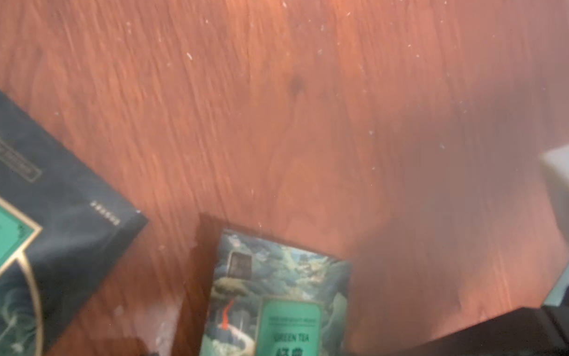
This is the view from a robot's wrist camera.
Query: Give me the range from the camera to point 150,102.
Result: 10.2 centimetres.
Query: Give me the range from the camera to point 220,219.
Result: 11.4 centimetres.
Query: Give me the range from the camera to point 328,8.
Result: 16.4 centimetres.
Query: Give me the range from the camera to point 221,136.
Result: 11.8 centimetres.
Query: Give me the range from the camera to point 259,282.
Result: 11.7 centimetres.
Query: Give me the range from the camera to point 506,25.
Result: 32.3 centimetres.
